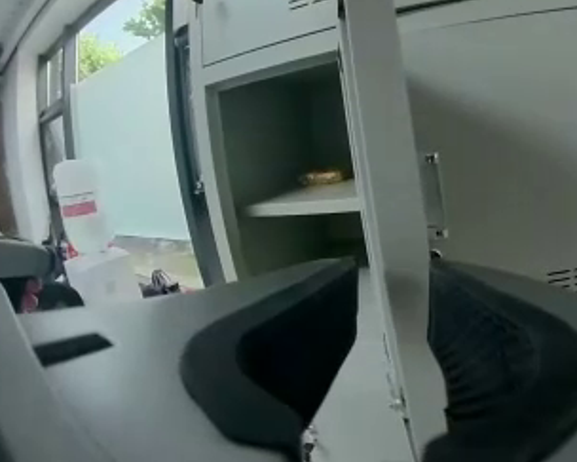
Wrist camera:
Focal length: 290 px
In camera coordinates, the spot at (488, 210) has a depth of 11.0 inches.
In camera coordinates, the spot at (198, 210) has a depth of 63.6 inches.
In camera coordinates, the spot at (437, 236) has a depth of 12.7 inches.
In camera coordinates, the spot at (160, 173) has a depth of 72.8 inches.
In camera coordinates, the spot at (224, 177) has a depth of 19.6 inches.
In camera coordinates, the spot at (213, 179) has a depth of 19.3 inches.
